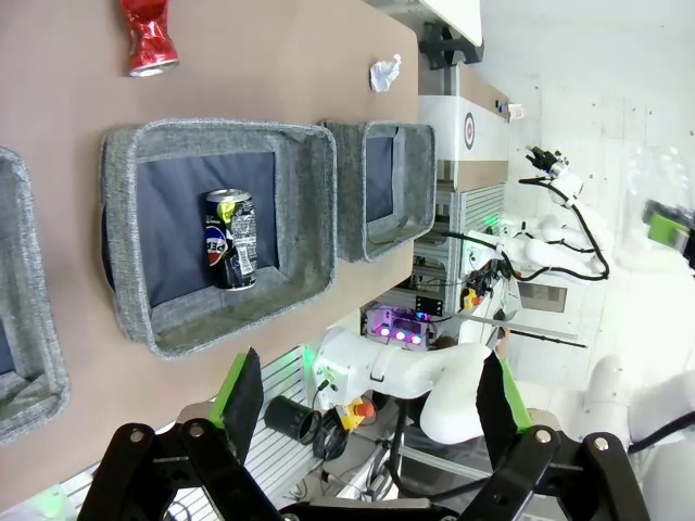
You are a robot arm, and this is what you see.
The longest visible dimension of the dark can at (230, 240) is 11.5 cm.
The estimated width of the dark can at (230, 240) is 5.9 cm.
